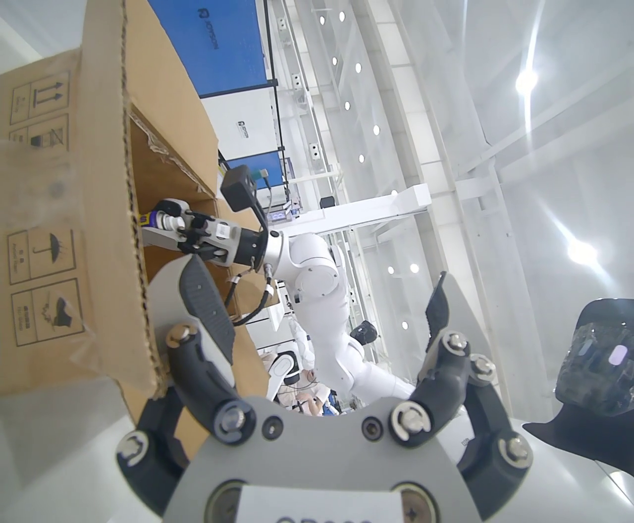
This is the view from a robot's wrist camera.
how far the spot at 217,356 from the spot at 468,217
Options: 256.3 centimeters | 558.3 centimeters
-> 558.3 centimeters
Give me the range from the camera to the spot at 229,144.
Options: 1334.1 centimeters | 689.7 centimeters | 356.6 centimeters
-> 356.6 centimeters
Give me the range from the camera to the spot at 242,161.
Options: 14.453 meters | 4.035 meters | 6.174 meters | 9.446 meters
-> 4.035 meters
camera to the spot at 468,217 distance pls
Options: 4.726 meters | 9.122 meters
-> 4.726 meters
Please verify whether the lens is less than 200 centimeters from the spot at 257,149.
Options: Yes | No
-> No
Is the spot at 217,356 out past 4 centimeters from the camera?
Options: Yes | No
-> Yes
